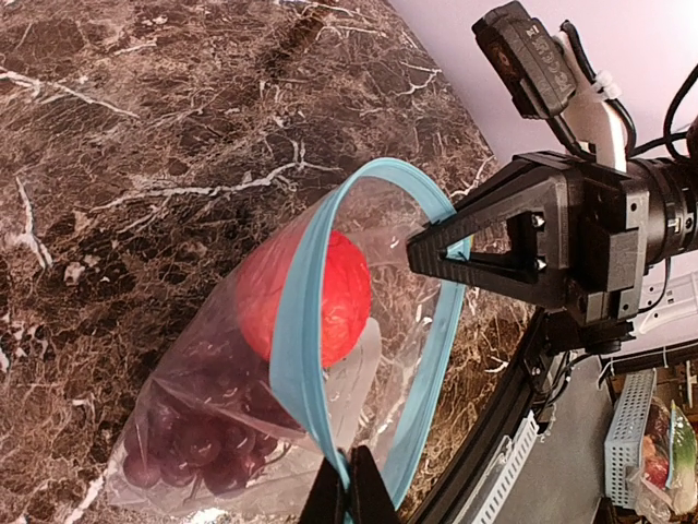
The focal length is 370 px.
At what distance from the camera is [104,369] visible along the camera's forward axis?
0.196 m

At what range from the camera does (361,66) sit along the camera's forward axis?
1.440 ft

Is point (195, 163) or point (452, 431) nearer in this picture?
point (195, 163)

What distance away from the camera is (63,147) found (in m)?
0.211

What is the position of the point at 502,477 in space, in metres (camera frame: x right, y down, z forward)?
(0.199, 0.262, 0.377)

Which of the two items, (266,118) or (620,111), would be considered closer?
(620,111)

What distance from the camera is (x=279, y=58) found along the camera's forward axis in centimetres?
35.8

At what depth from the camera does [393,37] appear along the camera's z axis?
0.515 m

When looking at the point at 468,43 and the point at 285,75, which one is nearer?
the point at 285,75

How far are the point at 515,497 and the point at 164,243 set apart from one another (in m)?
0.493

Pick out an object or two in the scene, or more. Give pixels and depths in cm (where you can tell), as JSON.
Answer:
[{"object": "red fruit", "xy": [339, 296], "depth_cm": 15.0}, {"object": "zipper", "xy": [292, 329]}]

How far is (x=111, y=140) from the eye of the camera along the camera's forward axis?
23.5cm

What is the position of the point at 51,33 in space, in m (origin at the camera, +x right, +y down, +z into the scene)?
(-0.251, -0.200, 0.214)

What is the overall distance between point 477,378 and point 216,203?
33.1 cm

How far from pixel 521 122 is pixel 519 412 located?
0.469 metres

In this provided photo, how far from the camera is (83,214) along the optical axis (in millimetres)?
212

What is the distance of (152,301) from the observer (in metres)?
0.227

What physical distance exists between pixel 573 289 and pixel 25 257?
0.310 m
